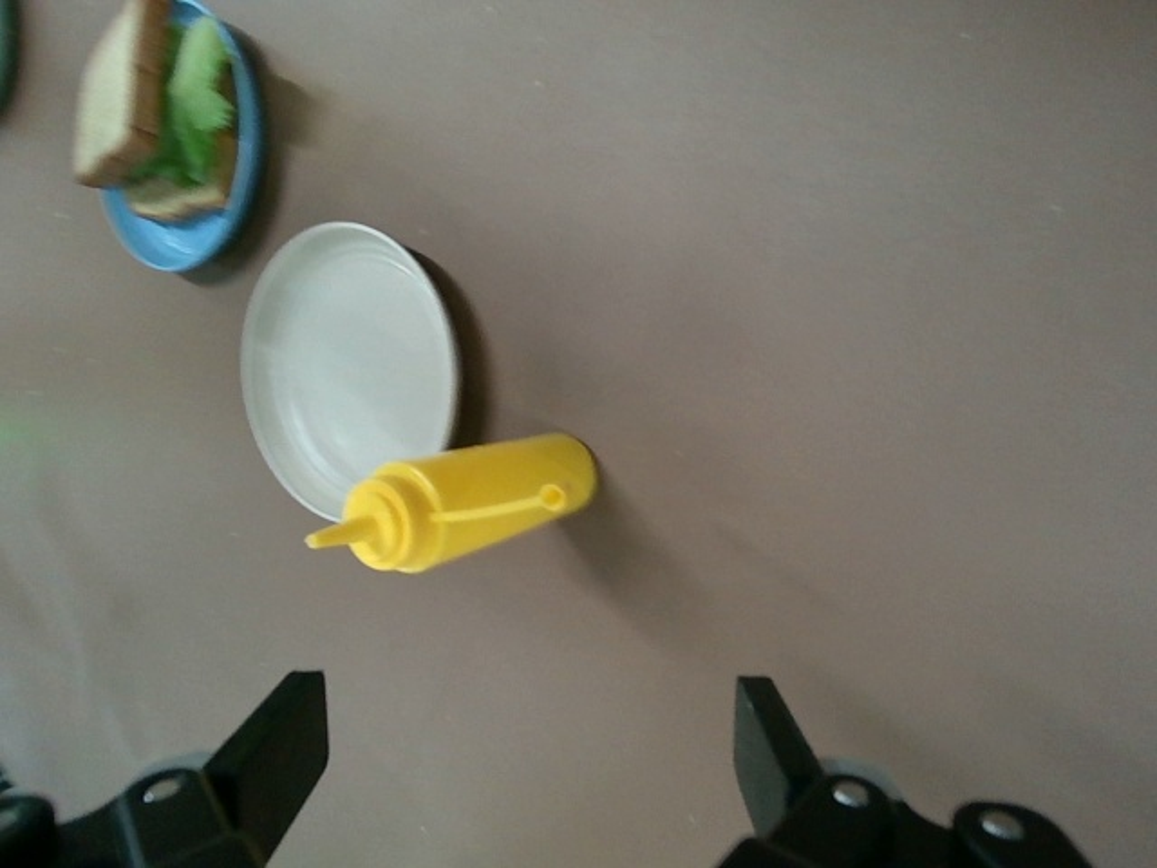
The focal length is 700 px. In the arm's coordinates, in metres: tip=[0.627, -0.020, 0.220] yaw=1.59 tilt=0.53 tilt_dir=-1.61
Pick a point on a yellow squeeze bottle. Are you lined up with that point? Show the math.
Yellow squeeze bottle: pixel (431, 510)
Spot straight below the gripper: (776, 522)
Gap right in the image ≈ -0.104 m
Gap up in the image ≈ 0.020 m
Image right, in the arm's axes = (cos(yaw), sin(yaw)) = (cos(1.59), sin(1.59)) = (-0.019, 1.000)
Image up, in the arm's axes = (-sin(yaw), cos(yaw)) = (-1.000, -0.019)
Move = gap right × image right + gap up × image up = -0.104 × (-0.019, 1.000) + 0.020 × (-1.000, -0.019) = (-0.018, -0.104) m
Target = tip + move = (0.627, -0.020) + (-0.018, -0.104) = (0.609, -0.124) m
Length of the move = √((-0.018)² + (-0.104)²) = 0.106 m
Lined up (within 0.02 m)? 0.106 ≥ 0.02, so no
